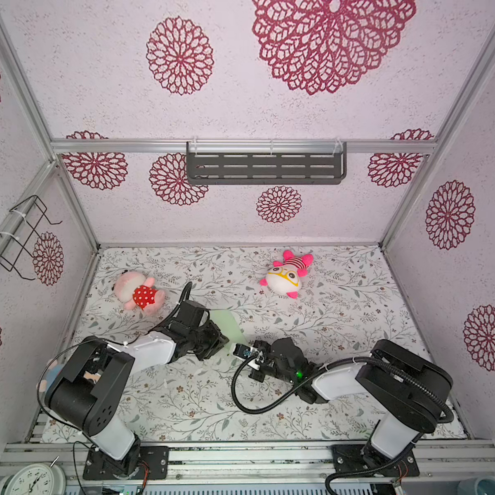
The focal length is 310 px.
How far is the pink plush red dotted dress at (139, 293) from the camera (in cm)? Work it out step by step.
Endpoints: (133, 311), (145, 275)
Physical size: about 12.5 cm
Size in pixels = sqrt((145 - 133)^2 + (311 - 275)^2) = 38 px
Distance = focal length * physical size / size in pixels = 310 * 12.5 / 38 = 102.0 cm
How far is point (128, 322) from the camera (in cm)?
101.8
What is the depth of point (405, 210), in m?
1.130
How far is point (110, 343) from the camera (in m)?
0.524
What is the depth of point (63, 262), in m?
1.061
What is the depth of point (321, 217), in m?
1.195
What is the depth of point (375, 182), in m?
1.080
